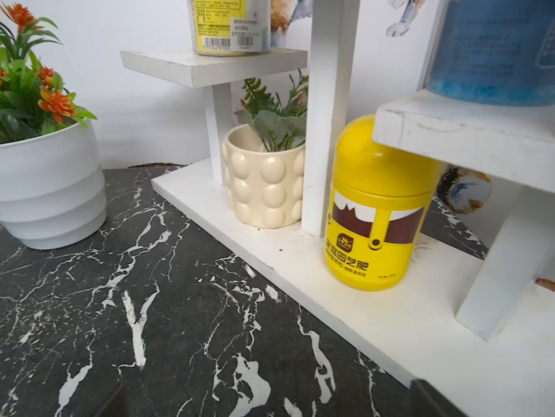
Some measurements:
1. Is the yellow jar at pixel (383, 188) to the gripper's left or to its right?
Right
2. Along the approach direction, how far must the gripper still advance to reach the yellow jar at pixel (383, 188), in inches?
4.8 in
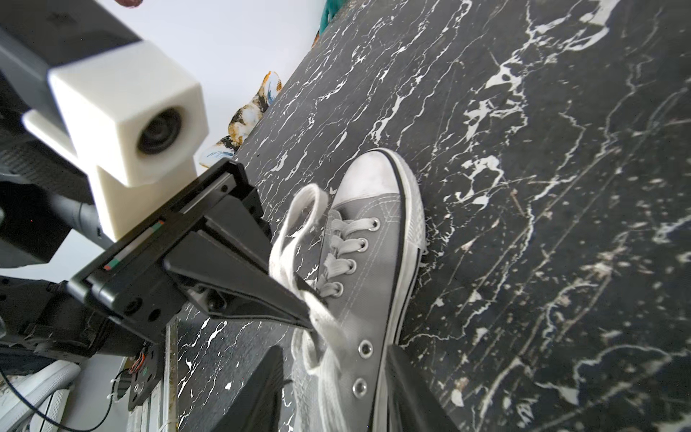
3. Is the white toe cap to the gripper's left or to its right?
Right
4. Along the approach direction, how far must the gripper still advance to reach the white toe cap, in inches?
4.8 in
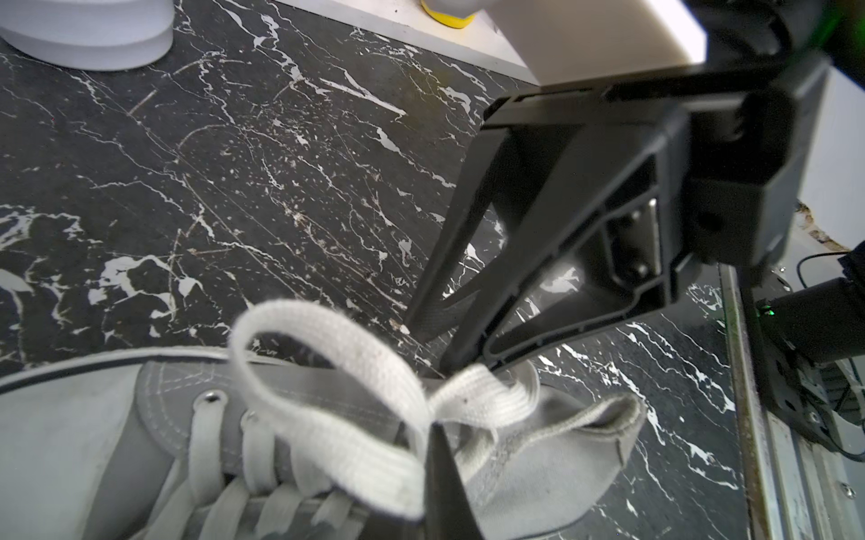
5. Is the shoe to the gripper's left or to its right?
Left
